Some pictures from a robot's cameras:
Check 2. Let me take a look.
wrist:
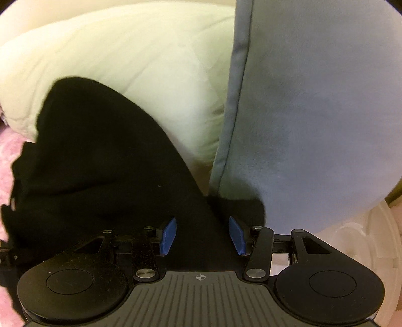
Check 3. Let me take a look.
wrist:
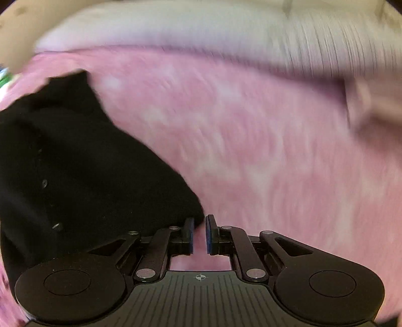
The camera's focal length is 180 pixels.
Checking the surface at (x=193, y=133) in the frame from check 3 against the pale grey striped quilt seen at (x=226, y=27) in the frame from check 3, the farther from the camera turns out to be the pale grey striped quilt seen at (x=226, y=27) in the frame from check 3.
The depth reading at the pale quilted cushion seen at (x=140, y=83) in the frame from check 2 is 18.7 cm.
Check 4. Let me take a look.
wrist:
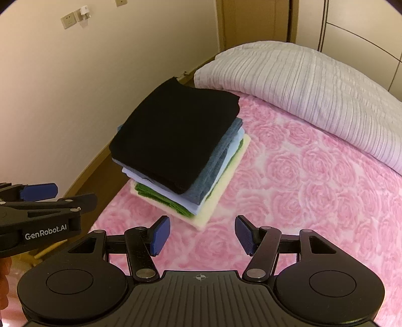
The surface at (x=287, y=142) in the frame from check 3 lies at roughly 32.2 cm from the camera.
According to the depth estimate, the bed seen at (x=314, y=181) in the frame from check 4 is 49.1 cm from the camera.
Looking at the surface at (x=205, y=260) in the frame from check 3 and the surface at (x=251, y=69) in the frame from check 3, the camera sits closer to the surface at (x=205, y=260) in the frame from check 3.
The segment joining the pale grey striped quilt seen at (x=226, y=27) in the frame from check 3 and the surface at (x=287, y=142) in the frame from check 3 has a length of 38.9 cm.
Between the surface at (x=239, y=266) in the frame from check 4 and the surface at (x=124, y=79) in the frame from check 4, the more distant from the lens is the surface at (x=124, y=79) in the frame from check 4.
